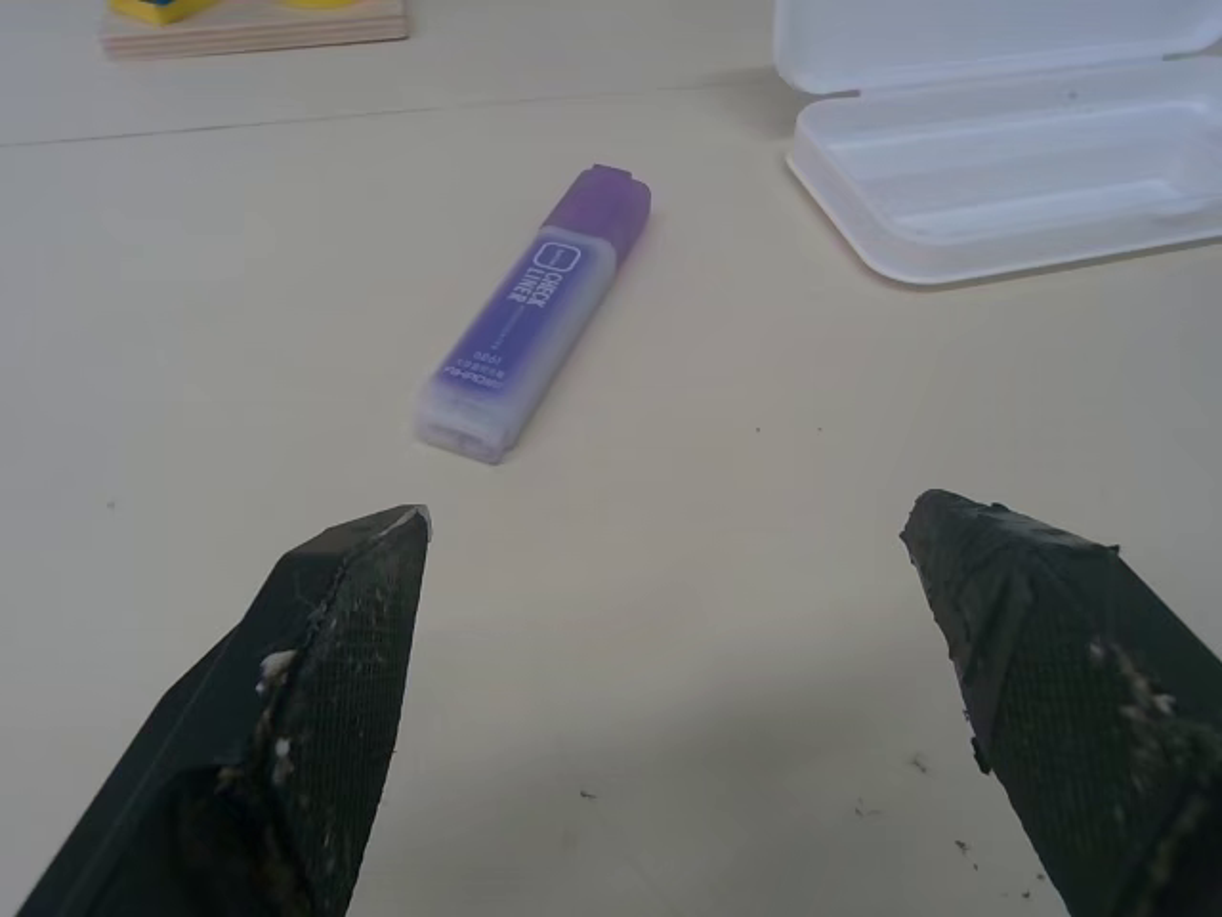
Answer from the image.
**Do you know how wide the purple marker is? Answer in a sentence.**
To fit around the purple marker, the fingers should spread 0.025 metres.

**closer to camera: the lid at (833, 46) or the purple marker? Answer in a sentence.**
Of the lid at (833, 46) and the purple marker, the shallower in depth is the purple marker.

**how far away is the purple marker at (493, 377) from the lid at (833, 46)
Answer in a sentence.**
The lid at (833, 46) and the purple marker at (493, 377) are 0.184 metres apart.

